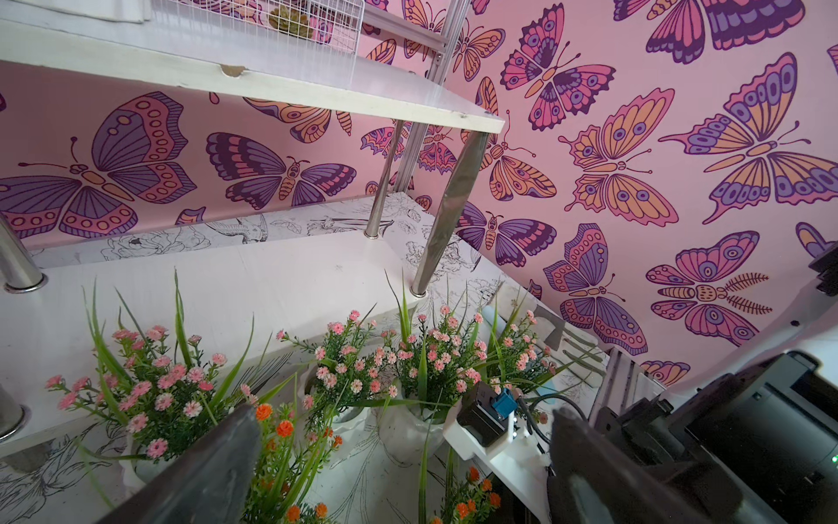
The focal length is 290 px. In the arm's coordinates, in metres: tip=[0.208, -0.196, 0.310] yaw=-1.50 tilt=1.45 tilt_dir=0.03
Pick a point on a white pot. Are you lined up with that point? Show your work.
White pot: pixel (403, 430)
Going straight down, the gripper lands: below the picture
Offset right in the picture ≈ 0.072 m
Offset up in the picture ≈ 0.126 m
Picture right, in the arm's axes = (cos(yaw), sin(yaw)) = (cos(-1.50), sin(-1.50)) = (0.071, -0.997)
Picture up, in the arm's axes = (-sin(yaw), cos(yaw)) = (0.997, 0.071)
Move = offset right · picture right + offset up · picture up = 0.072 · (0.071, -0.997) + 0.126 · (0.997, 0.071) = (0.131, -0.063) m
Target = tip + move = (0.208, -0.196) + (0.131, -0.063) = (0.339, -0.259) m
Length of the move = √(0.131² + (-0.063)²) = 0.145 m
Lined up (within 0.02 m)? 0.145 ≥ 0.02, so no
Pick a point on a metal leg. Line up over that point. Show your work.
Metal leg: pixel (461, 182)
Going straight down, the gripper lands: below the picture
Offset right in the picture ≈ 0.088 m
Offset up in the picture ≈ 0.338 m
Picture right, in the arm's axes = (cos(yaw), sin(yaw)) = (cos(-1.50), sin(-1.50)) = (0.071, -0.997)
Picture up, in the arm's axes = (-sin(yaw), cos(yaw)) = (0.997, 0.071)
Move = offset right · picture right + offset up · picture up = 0.088 · (0.071, -0.997) + 0.338 · (0.997, 0.071) = (0.343, -0.064) m
Target = tip + move = (0.208, -0.196) + (0.343, -0.064) = (0.551, -0.260) m
Length of the move = √(0.343² + (-0.064)²) = 0.349 m
Lined up to begin with (within 0.02 m)? 0.349 ≥ 0.02, so no
